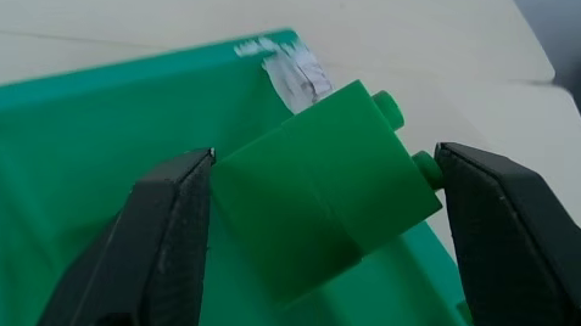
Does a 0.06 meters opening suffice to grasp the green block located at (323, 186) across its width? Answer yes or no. yes
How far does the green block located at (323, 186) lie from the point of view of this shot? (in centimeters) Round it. roughly 10 centimeters
